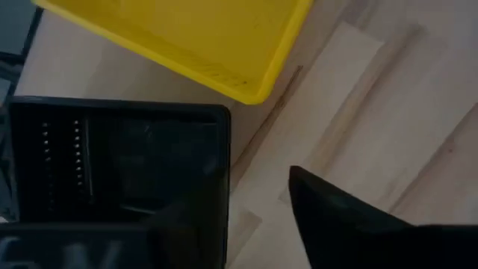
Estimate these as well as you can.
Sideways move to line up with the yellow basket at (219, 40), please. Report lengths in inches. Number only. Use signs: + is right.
-1.3
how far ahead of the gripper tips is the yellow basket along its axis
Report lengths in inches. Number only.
6.5
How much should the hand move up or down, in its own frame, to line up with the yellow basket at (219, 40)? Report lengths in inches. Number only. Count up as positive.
2.5
